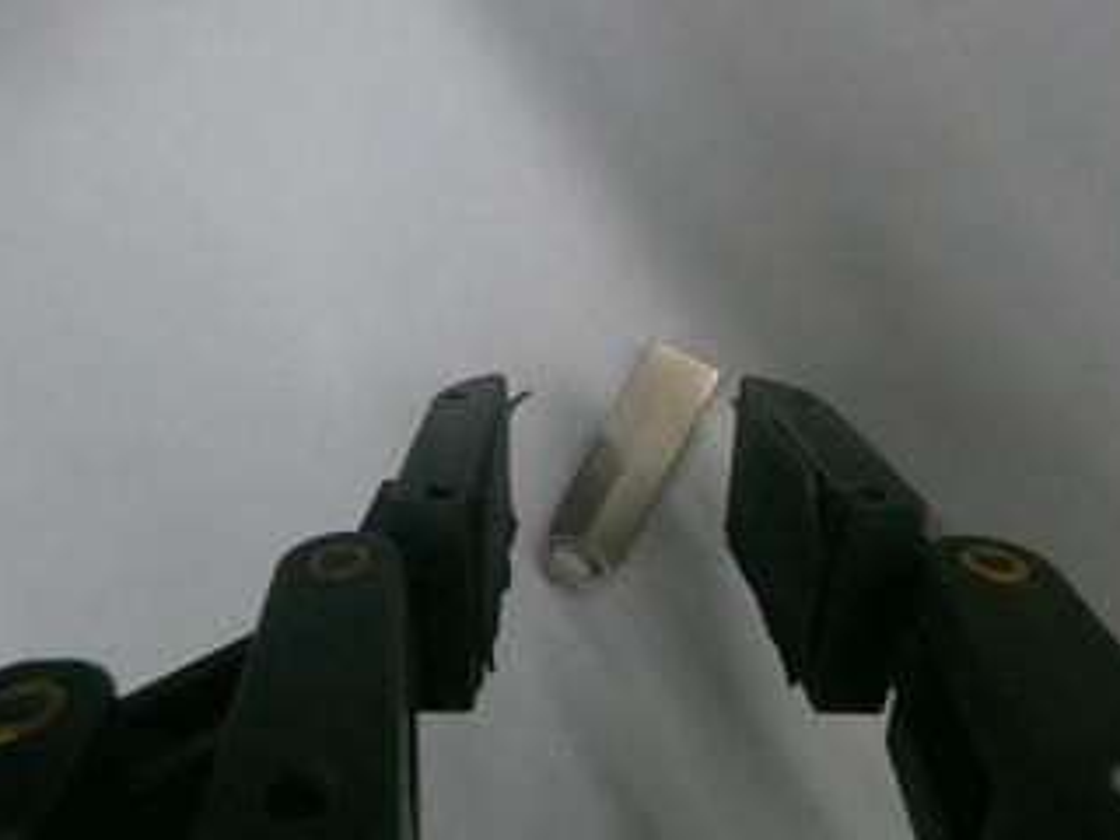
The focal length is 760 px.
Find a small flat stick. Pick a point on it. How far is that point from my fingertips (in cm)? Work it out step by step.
Where the fingertips would meet: at (622, 464), depth ≈ 11.2 cm
Small flat stick: at (635, 460), depth ≈ 11.8 cm
Ahead = object depth − fingertip depth = 11.8 − 11.2 = 0.6 cm
Right of the fingertips ≈ 0.2 cm
Down from the fingertips ≈ 0.0 cm
Distance = √(ahead² + right² + down²) = √(0.6² + 0.2² + 0.0²) = 0.6 cm
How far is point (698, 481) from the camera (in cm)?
11.8
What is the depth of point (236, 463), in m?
0.126
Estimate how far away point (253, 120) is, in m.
0.134
